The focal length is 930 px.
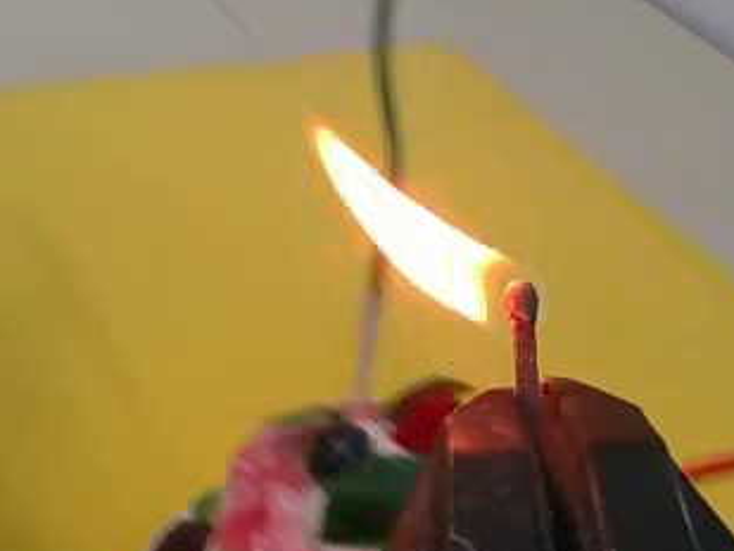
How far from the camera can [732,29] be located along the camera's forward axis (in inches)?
28.99

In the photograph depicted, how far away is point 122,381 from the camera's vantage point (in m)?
0.29

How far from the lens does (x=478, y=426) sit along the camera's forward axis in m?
0.08

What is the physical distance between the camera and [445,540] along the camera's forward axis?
0.224 feet

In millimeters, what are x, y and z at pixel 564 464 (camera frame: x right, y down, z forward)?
(17, 16, 76)

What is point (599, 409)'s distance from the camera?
8.1 cm

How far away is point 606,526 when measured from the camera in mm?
67

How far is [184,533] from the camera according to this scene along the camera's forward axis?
0.708ft

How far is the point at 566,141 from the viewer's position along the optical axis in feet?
1.69

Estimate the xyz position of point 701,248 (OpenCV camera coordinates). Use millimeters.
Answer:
(165, -14, 445)

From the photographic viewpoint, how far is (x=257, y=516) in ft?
0.57
